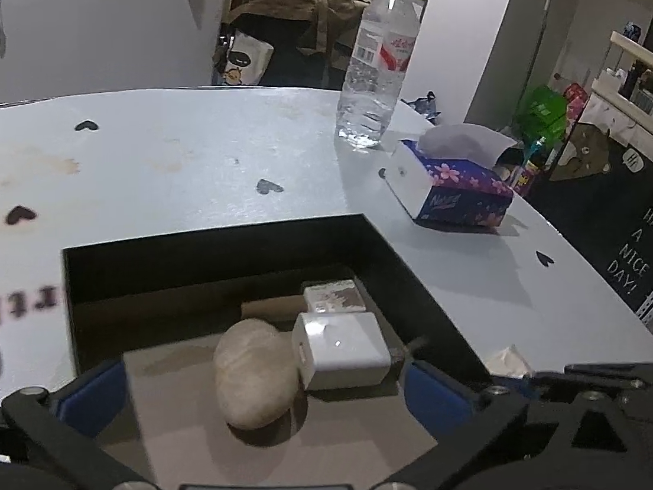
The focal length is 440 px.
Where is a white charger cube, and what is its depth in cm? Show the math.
Location: (340, 349)
Edges: (338, 313), (344, 387)
Apparent span = sqrt((344 - 338)**2 + (387 - 313)**2) = 74 px
Real span ~ 4.6 cm
Depth = focal length * real span / apparent span = 440 * 4.6 / 74 = 27.4 cm
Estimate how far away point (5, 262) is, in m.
0.292
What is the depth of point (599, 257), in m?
1.217
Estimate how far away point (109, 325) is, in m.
0.264
